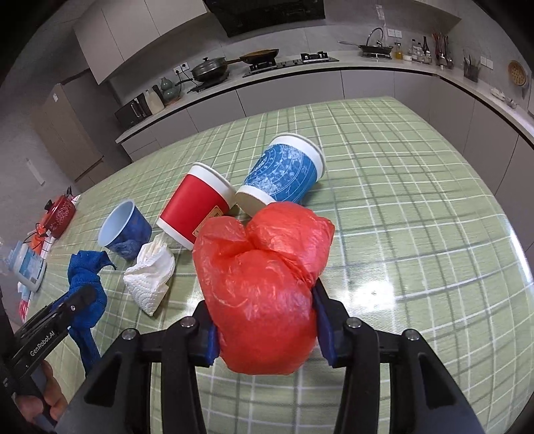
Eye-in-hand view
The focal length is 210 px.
How much jaw opening does the crumpled red plastic bag require? I'd put it at 5.8 cm.
What depth does the camera see the crumpled red plastic bag at? About 9.6 cm.
